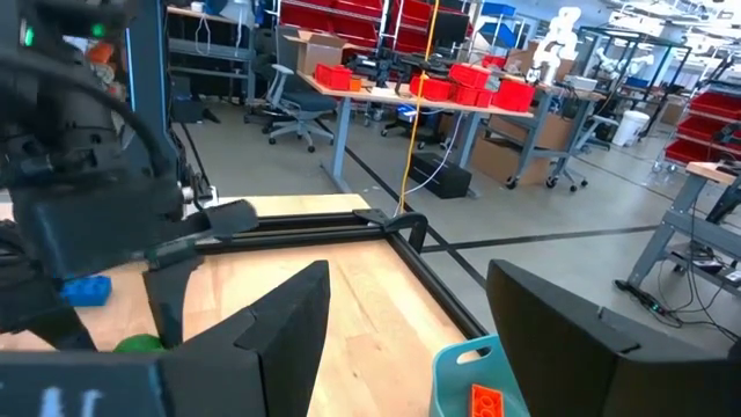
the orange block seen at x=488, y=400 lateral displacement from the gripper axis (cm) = 10.8 right
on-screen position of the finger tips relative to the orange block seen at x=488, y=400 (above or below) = above
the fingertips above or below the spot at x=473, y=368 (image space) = above
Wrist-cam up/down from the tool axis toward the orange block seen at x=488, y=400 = down
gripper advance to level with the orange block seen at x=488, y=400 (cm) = 19.3
